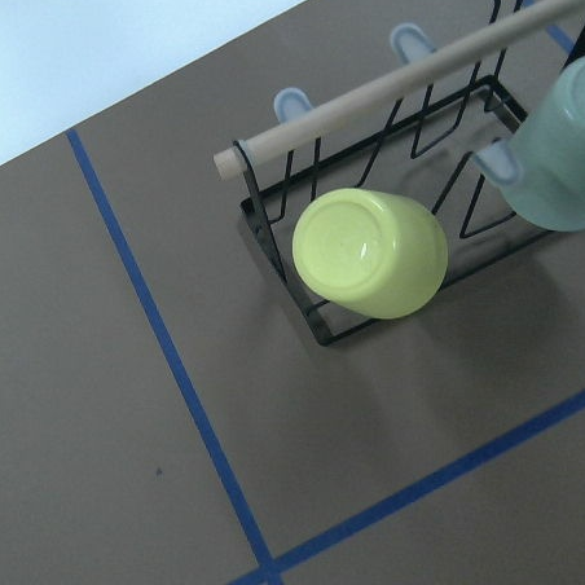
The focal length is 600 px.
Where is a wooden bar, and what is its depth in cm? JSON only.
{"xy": [421, 70], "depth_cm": 30.6}
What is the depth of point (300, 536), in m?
0.41
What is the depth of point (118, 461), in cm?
44.8
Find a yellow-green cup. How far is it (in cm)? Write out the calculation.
Pixel: (369, 254)
Edge pixels: (357, 312), (382, 192)
Size in the image = √((382 − 357)² + (312 − 192)²) = 123 px
Actual size ≈ 6.6 cm
Distance = focal length × actual size ÷ size in the image = 600 × 6.6 ÷ 123 = 32.2 cm
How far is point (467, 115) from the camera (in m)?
0.49
